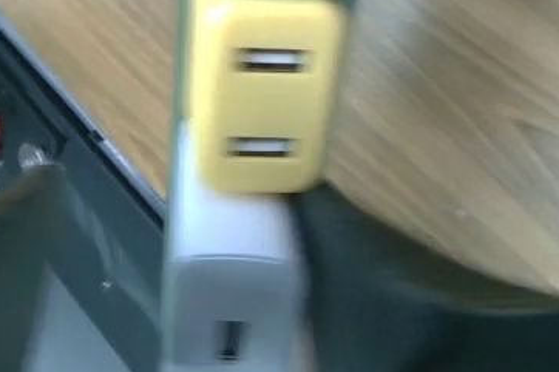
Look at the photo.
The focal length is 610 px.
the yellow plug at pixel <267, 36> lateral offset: right by 2 centimeters
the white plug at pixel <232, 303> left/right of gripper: right
